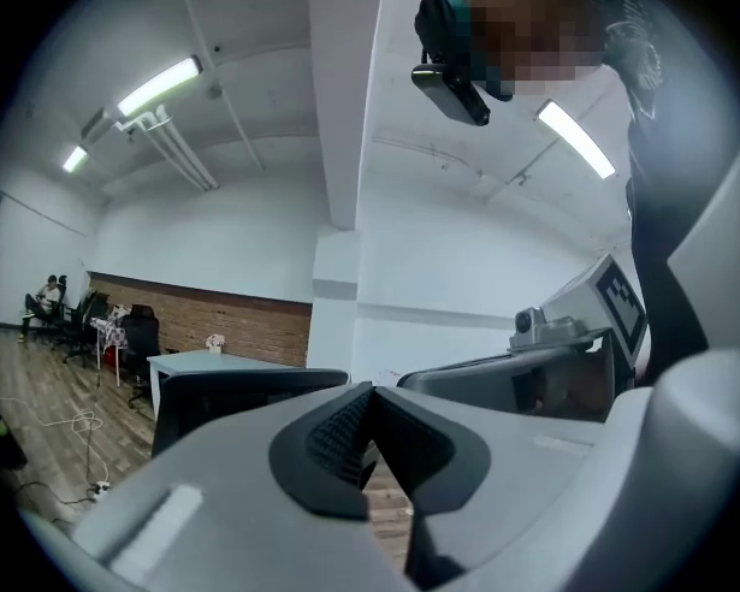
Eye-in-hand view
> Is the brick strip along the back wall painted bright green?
No, it's brown.
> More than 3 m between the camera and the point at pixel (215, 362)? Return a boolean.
False
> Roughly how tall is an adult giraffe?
An adult giraffe usually stands about 4.3 to 5.5 metres tall.
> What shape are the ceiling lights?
Long and rectangular
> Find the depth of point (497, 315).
About 1.98 m
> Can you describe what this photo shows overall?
It is a wide fisheye view of an indoor room with white walls, a wood-look floor and lights on the ceiling. A gripper fills the foreground, and someone in dark clothing stands close by on the right. Further back on the left are chairs, tables and a seated person.
